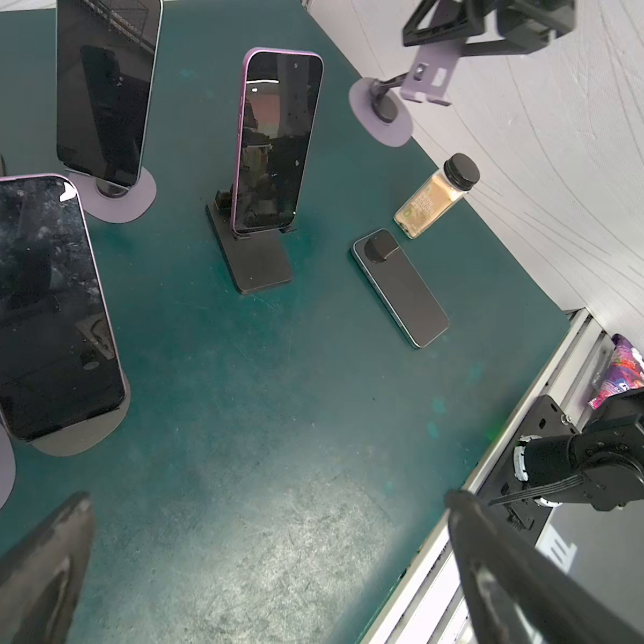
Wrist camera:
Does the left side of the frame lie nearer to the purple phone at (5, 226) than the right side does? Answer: yes
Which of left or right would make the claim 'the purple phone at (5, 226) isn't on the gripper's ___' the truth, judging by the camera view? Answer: right
